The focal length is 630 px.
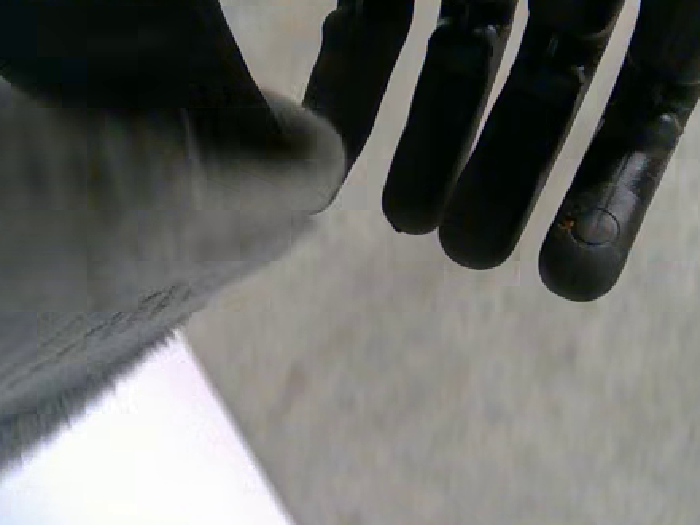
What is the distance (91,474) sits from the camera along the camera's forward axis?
22.52 inches

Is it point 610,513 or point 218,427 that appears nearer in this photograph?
point 610,513

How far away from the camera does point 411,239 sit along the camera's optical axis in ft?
2.52

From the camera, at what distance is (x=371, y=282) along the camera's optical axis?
782mm

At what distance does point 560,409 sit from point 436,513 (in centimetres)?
18.6

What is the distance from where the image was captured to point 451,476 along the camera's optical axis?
706 mm

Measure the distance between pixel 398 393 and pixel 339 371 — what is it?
8.1cm

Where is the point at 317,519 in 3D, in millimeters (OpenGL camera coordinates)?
(-40, -315, -762)

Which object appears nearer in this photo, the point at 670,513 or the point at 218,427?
the point at 670,513

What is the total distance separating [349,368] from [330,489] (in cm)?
14.9

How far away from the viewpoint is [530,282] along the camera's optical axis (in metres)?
0.70

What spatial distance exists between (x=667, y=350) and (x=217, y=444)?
52.7cm

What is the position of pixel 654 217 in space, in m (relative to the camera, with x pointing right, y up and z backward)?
(0.331, 0.049, -0.662)

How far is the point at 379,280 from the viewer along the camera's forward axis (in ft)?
2.55

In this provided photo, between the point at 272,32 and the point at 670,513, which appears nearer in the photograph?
the point at 670,513

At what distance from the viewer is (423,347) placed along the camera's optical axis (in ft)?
2.44

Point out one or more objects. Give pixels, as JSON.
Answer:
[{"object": "towel", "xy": [27, 271]}]

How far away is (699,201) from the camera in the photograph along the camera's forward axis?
0.65 meters
